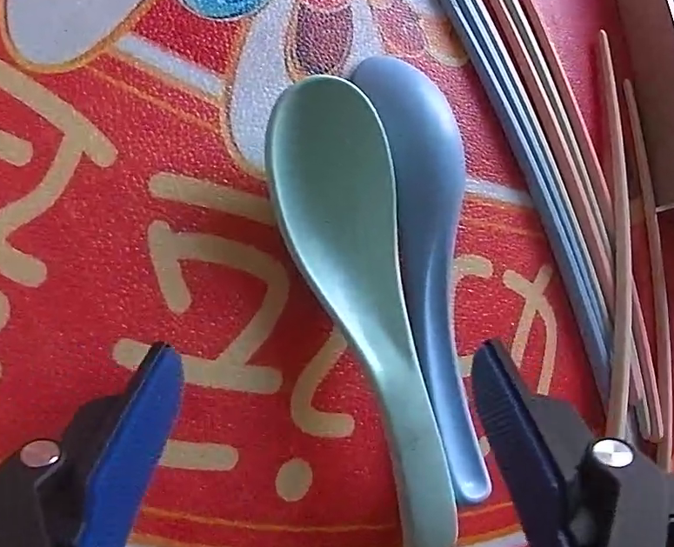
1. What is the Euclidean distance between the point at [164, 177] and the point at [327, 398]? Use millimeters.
76 millimeters
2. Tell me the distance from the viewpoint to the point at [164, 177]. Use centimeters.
14 centimeters
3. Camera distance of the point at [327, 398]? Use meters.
0.15 meters
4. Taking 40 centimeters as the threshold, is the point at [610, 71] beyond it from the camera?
no
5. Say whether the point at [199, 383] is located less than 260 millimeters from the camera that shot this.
yes
